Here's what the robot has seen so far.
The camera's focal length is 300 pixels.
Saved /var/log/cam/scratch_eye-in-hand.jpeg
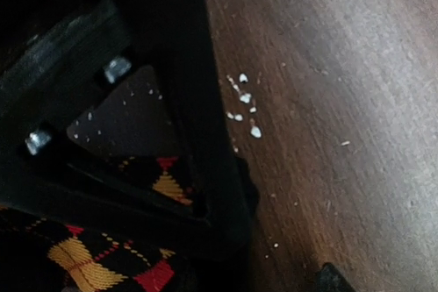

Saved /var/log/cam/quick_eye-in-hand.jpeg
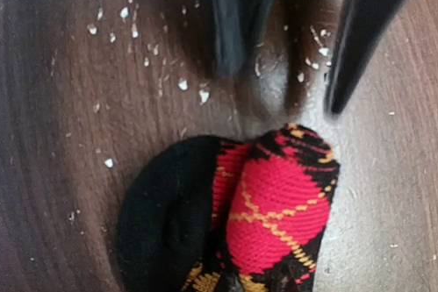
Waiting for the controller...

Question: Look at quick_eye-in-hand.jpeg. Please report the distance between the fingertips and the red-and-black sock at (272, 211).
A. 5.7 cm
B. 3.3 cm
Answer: B.

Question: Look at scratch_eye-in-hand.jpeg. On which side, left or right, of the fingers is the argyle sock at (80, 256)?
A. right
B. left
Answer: B.

